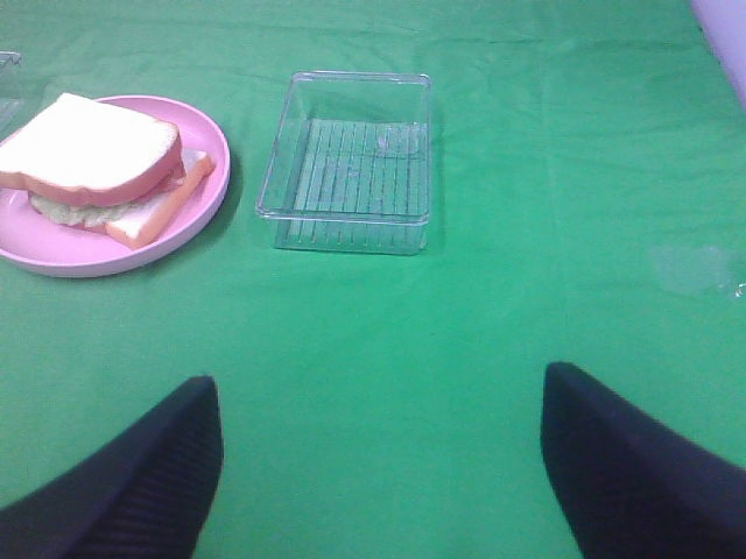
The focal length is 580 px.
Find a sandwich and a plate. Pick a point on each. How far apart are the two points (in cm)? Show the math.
Sandwich: pixel (101, 168), depth ≈ 45.7 cm
Plate: pixel (44, 247), depth ≈ 46.1 cm
Difference across the image ≈ 7.7 cm
Depth difference = 46.1 − 45.7 = 0.4 cm
Straight-line distance = √(difference across the image² + depth difference²) = √(7.7² + 0.4²) = 7.7 cm
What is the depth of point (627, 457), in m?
0.086
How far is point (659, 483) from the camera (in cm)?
7.7
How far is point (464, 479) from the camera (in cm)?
35.1
